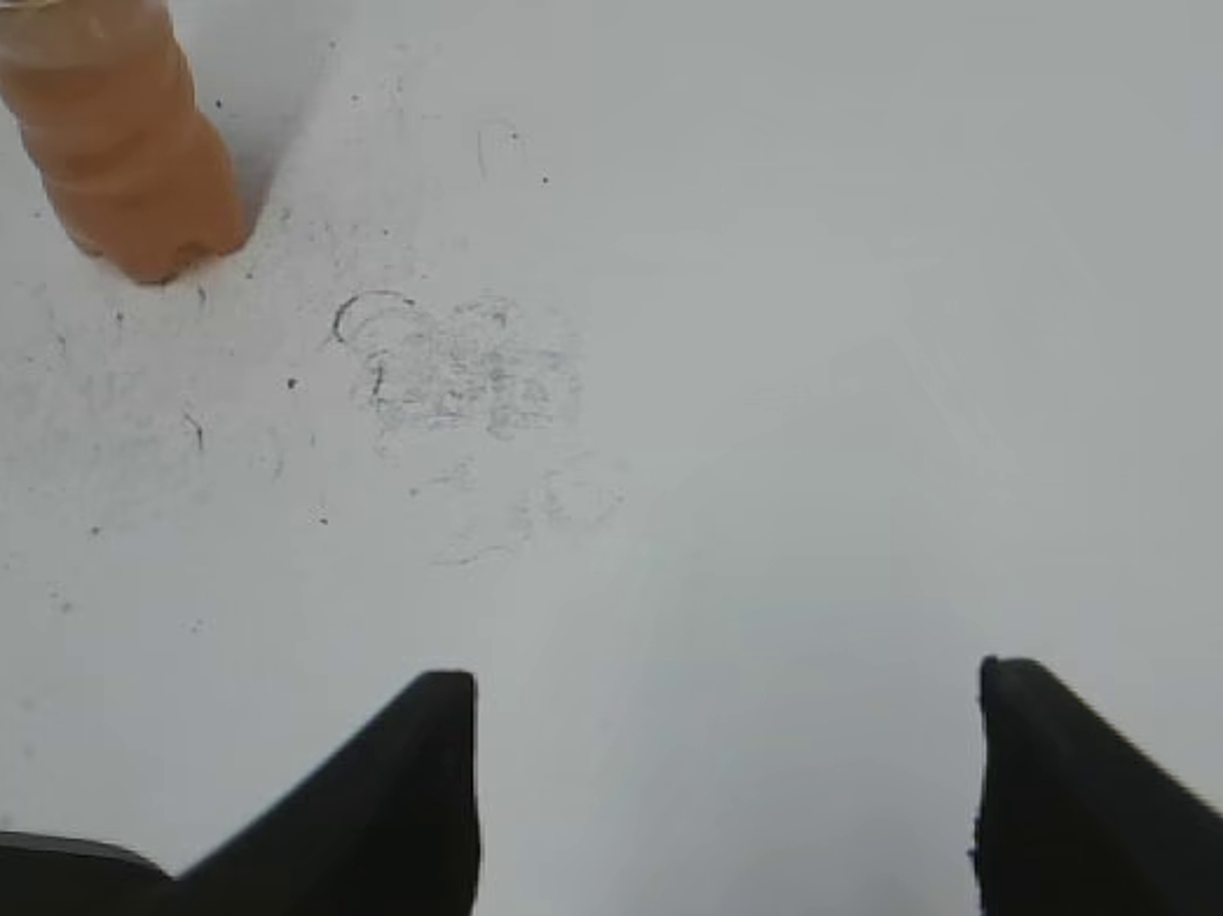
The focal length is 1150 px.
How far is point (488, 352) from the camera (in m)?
0.409
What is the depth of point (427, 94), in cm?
47.8
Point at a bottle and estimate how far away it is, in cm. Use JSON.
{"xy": [92, 76], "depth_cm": 33.4}
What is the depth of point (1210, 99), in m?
0.509
